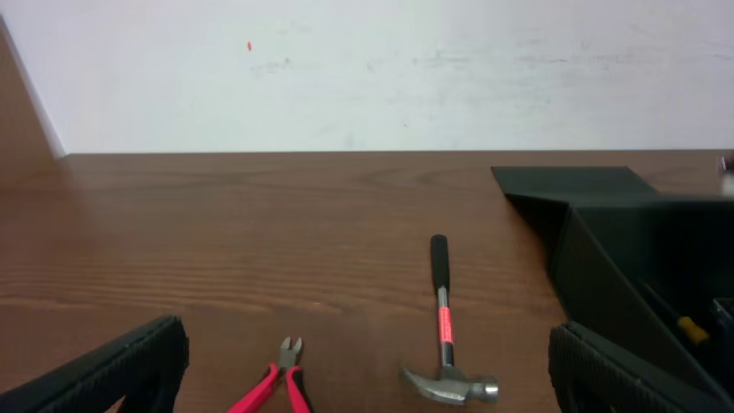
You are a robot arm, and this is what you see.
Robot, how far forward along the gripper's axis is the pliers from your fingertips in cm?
approx. 10.1 cm
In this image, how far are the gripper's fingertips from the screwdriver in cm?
approx. 30.5 cm
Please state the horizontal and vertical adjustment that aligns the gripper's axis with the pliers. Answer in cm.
left: 6.9 cm; down: 14.9 cm
